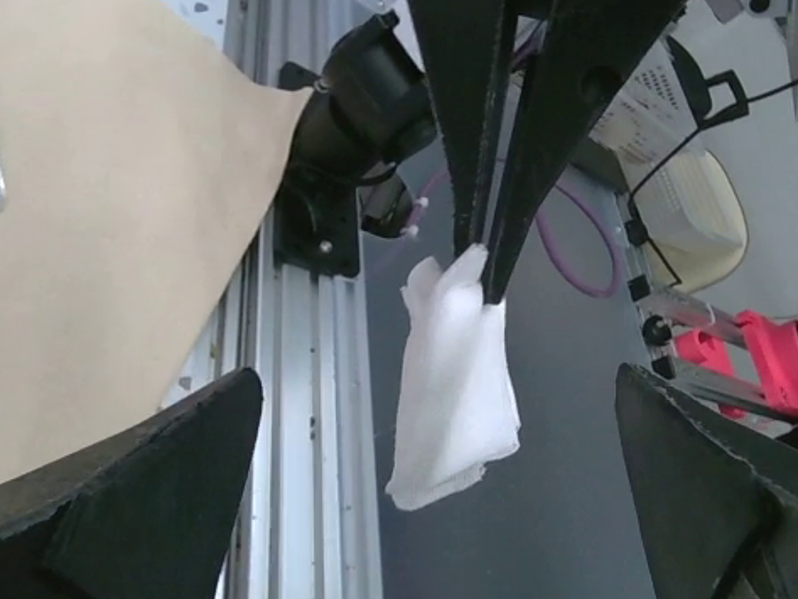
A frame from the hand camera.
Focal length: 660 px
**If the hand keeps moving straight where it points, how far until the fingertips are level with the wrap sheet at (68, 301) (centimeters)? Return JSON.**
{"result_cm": 14}

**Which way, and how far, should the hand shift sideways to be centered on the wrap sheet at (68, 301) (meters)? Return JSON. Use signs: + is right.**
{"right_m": -0.21}

